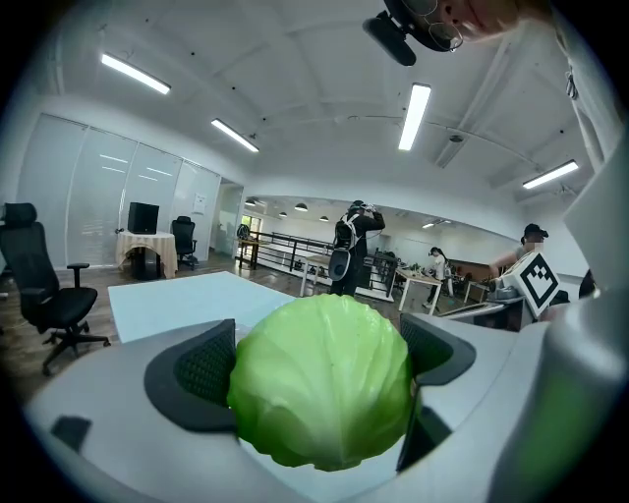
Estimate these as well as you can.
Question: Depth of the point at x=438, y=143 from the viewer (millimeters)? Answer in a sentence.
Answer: From the lens, the point at x=438, y=143 is about 2217 mm away.

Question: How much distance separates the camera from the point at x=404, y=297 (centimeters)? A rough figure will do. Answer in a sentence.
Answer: The distance from the camera to the point at x=404, y=297 is 270 cm.

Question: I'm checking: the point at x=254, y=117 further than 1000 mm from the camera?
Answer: Yes

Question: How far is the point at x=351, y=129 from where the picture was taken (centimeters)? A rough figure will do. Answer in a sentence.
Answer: From the viewpoint of this photo, the point at x=351, y=129 is 277 cm away.

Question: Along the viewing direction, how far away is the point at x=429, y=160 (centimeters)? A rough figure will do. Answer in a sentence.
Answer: The camera sees the point at x=429, y=160 at a depth of 267 cm.

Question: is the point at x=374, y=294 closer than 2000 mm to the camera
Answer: No

